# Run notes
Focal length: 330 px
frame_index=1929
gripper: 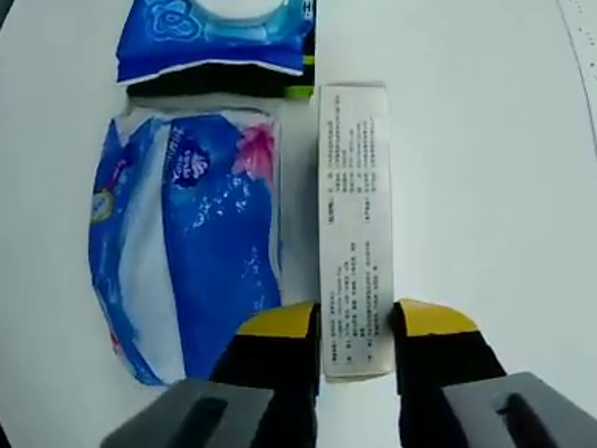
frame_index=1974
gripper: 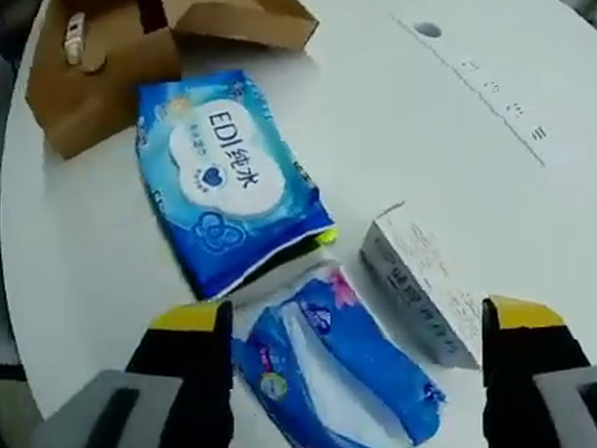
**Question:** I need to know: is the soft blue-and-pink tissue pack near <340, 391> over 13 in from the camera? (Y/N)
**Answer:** N

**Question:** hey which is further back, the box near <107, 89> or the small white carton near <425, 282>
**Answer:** box

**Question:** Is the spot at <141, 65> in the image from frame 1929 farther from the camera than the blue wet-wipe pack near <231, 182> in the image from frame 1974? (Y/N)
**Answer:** N

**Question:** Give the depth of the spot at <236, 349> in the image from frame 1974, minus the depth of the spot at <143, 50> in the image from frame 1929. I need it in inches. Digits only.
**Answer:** 2.3

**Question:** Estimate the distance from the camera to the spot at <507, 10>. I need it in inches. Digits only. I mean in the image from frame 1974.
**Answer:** 16.4

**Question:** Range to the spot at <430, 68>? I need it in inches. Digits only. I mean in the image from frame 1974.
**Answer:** 13.1

